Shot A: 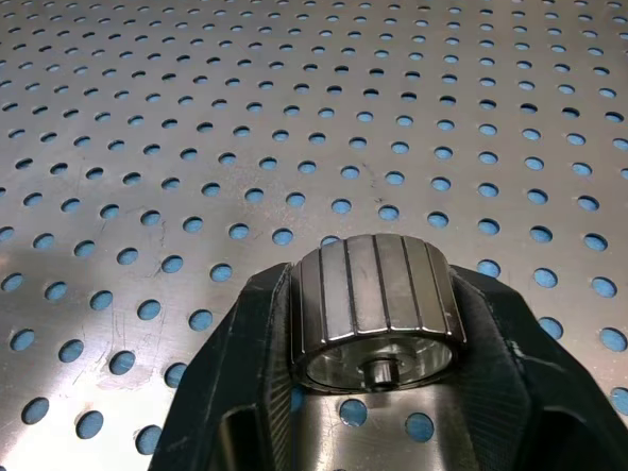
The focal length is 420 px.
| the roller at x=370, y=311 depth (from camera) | 3.1 inches |
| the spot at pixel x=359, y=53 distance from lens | 7.3 inches |
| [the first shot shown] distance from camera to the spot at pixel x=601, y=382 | 3.9 inches |
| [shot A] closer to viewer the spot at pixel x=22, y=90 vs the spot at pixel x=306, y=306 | the spot at pixel x=306, y=306 |
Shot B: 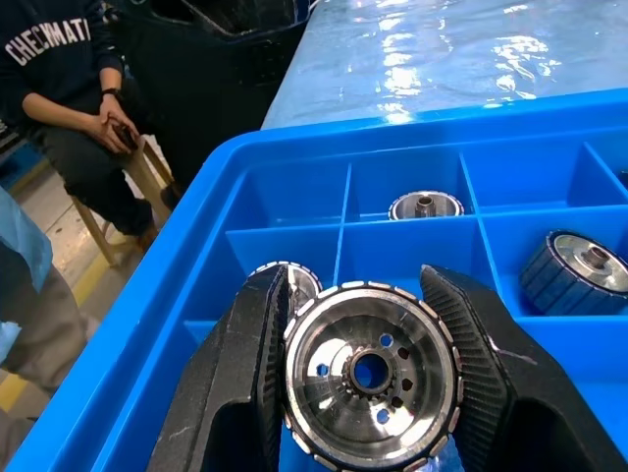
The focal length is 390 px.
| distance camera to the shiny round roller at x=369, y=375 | 3.2 inches |
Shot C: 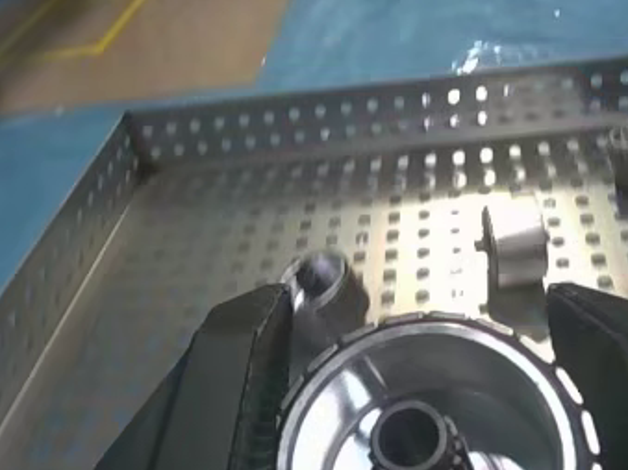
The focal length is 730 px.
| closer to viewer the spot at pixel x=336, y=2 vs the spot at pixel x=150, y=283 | the spot at pixel x=150, y=283 |
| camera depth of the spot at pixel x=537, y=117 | 15.1 inches |
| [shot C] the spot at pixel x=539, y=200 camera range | 13.1 inches |
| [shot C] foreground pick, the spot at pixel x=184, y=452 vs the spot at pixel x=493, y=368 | the spot at pixel x=184, y=452 |
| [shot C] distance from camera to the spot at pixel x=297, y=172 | 15.6 inches |
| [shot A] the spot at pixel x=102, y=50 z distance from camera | 8.1 inches |
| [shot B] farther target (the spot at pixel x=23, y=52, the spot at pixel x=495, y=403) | the spot at pixel x=23, y=52 |
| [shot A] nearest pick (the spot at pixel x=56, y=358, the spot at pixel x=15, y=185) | the spot at pixel x=56, y=358 |
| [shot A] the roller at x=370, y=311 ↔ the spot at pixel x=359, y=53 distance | 5.7 inches |
